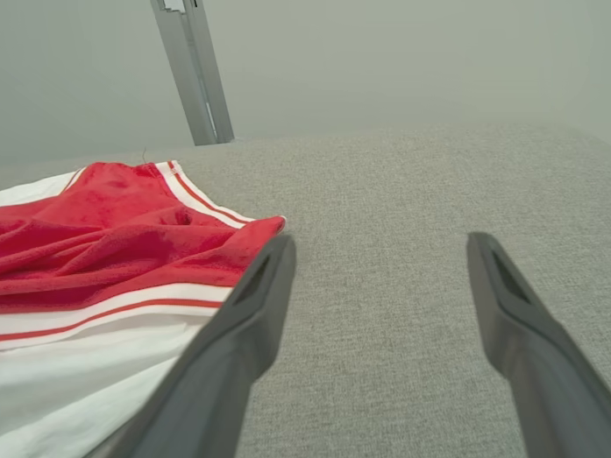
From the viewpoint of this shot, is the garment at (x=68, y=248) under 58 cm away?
yes
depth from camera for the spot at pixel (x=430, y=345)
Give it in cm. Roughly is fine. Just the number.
22
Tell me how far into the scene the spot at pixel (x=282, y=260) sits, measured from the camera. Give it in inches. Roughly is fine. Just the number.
4
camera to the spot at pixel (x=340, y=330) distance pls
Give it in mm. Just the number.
237
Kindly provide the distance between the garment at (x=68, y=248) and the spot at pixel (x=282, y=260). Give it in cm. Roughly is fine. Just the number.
21
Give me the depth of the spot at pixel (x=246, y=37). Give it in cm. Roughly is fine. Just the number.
72
